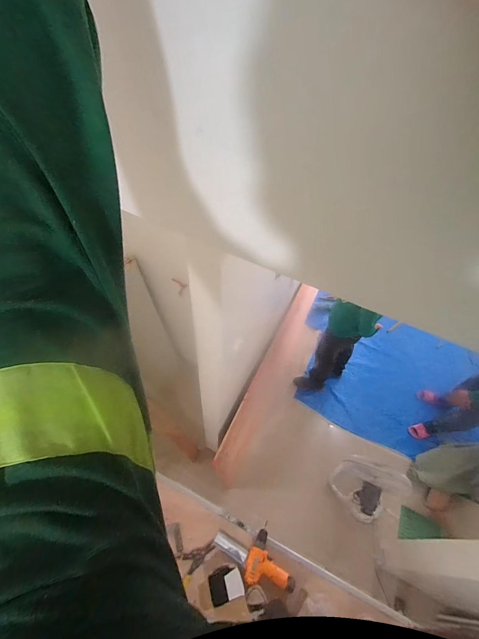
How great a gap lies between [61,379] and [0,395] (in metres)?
0.028

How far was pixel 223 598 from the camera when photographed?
105.5 centimetres

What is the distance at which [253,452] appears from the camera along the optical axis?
2.247 meters

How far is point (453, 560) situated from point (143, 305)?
218.4 cm

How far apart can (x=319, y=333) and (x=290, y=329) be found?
340mm

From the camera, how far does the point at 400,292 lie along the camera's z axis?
0.428 meters

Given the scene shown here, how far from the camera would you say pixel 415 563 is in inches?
59.02

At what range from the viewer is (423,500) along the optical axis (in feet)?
6.770

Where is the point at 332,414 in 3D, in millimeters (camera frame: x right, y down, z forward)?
(836, 847, 2626)

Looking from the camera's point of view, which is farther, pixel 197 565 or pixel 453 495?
pixel 453 495

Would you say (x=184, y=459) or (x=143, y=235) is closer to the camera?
(x=143, y=235)

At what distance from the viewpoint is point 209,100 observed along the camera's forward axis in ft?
1.148

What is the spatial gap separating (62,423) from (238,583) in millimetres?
1319

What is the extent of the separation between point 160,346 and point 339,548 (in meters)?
1.754

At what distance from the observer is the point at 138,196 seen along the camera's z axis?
179.6cm

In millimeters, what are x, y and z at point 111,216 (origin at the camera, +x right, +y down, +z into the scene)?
(-91, -74, 209)

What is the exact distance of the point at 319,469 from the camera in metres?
2.230

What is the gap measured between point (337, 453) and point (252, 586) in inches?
64.96

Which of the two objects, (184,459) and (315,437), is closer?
(184,459)

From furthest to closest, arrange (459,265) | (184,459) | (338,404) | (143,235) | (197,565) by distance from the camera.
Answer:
(338,404) → (184,459) → (143,235) → (197,565) → (459,265)

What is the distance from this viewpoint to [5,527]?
135 mm

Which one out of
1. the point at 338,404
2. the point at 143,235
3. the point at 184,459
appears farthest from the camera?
the point at 338,404

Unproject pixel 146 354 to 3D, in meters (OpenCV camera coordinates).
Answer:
(-0.657, 0.245, 2.073)
